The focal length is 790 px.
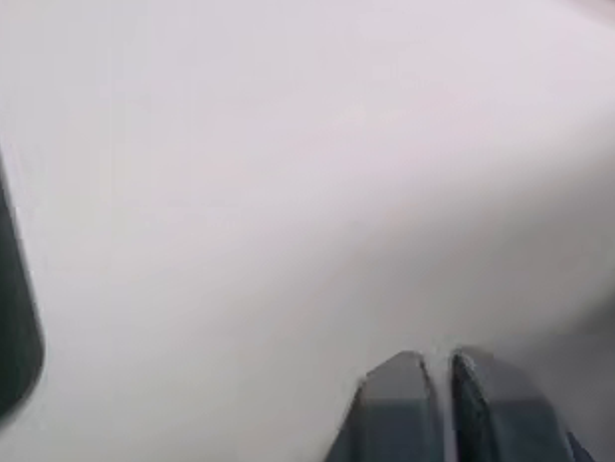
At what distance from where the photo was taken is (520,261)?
0.776 feet

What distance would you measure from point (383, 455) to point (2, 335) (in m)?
0.14

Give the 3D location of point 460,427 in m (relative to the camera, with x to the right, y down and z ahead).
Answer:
(0.016, 0.020, 0.079)

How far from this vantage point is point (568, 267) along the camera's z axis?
0.23 meters

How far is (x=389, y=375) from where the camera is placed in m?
0.09

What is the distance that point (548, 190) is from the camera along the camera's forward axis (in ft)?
0.87

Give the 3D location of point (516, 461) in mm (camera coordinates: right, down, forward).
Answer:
(19, 21, 69)

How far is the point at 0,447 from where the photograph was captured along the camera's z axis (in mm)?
189

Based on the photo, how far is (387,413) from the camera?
77mm

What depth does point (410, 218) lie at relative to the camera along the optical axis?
25.4 cm

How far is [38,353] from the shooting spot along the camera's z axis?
20.4 cm

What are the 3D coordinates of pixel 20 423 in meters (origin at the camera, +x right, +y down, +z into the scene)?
(-0.070, 0.047, 0.195)

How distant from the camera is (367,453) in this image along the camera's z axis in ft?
0.23
